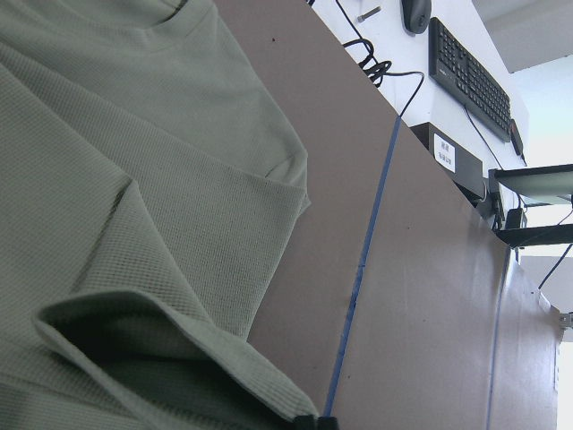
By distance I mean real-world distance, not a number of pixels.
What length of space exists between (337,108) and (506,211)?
0.784 m

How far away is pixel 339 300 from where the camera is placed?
44.3 cm

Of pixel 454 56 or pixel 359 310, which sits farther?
pixel 454 56

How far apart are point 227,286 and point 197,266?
32mm

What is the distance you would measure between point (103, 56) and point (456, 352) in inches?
23.19

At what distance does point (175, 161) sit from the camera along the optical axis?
12.51 inches

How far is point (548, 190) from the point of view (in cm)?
72.7

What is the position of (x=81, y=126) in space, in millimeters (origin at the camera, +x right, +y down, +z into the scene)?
(-134, -59, 272)

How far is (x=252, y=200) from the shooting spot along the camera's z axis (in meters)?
0.369

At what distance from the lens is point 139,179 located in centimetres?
29.6

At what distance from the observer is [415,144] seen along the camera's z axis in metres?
0.596

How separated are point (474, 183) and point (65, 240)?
30.22 inches

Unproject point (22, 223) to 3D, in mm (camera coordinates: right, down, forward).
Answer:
(-154, 3, 242)

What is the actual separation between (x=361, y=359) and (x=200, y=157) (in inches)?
11.10

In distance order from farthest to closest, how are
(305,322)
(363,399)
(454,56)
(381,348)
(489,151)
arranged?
1. (489,151)
2. (454,56)
3. (381,348)
4. (363,399)
5. (305,322)

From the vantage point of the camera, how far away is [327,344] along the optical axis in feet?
1.384

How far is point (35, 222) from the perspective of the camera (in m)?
0.246

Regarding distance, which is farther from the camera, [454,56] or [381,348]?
[454,56]

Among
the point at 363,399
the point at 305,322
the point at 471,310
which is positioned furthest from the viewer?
the point at 471,310

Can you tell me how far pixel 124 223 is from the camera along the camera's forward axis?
27.7 centimetres

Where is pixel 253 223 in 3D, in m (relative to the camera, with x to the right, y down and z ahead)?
(-0.029, 0.005, 0.367)

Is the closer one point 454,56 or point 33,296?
point 33,296

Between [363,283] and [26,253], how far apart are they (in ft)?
1.109
